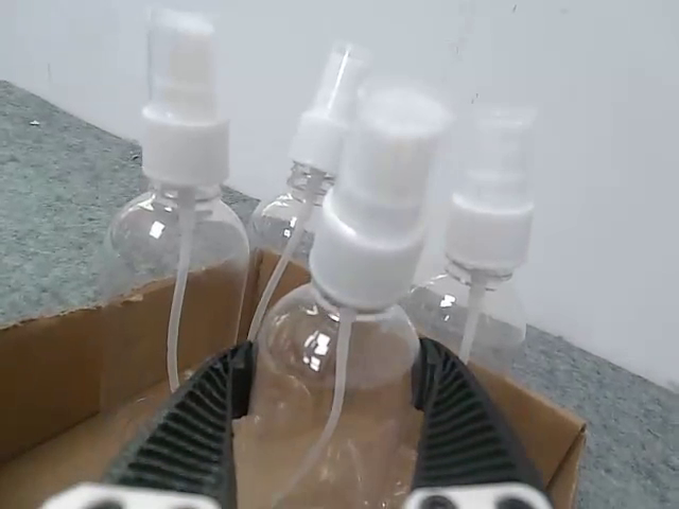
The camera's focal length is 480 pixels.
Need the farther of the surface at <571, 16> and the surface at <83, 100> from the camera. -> The surface at <83, 100>.
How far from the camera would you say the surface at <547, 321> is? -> 33.0 cm.
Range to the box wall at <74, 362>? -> 16.6 cm.
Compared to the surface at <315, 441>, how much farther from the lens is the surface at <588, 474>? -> 9.8 cm.
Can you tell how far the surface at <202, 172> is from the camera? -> 12.6 cm.
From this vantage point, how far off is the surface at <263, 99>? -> 38.6 cm.
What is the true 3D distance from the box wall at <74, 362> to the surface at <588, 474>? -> 22.2 cm.
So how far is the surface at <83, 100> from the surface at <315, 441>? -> 49.7 cm.
